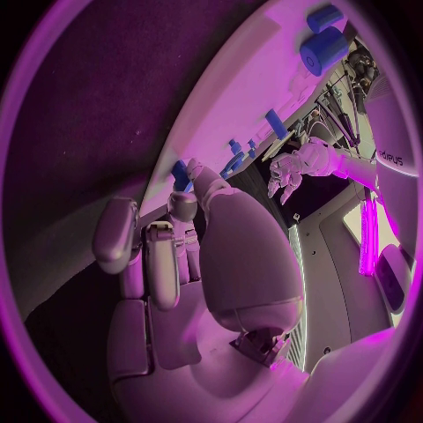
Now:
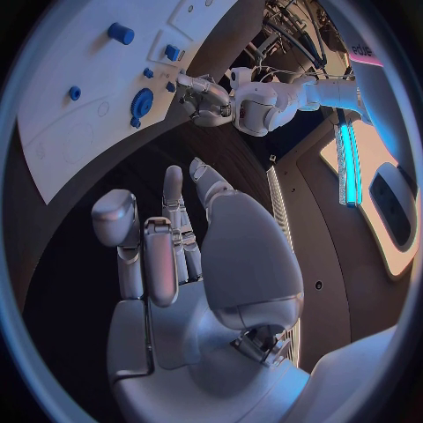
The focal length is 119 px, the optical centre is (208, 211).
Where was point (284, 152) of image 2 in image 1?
[308, 213]
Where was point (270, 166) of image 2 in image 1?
[293, 225]
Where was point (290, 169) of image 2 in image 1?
[312, 231]
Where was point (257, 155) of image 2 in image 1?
[283, 212]
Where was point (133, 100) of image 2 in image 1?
[232, 158]
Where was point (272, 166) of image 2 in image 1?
[295, 225]
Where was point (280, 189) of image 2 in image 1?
[301, 249]
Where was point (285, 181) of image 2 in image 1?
[307, 242]
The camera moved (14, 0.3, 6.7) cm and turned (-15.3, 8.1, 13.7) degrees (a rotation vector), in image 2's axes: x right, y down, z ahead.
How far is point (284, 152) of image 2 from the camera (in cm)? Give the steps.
Match in image 1: (308, 213)
Lens distortion: too large to triangulate
Depth by eye ≈ 255.3 cm
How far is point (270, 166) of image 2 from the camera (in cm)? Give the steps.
Match in image 1: (293, 225)
Lens distortion: too large to triangulate
Depth by eye ≈ 272.4 cm
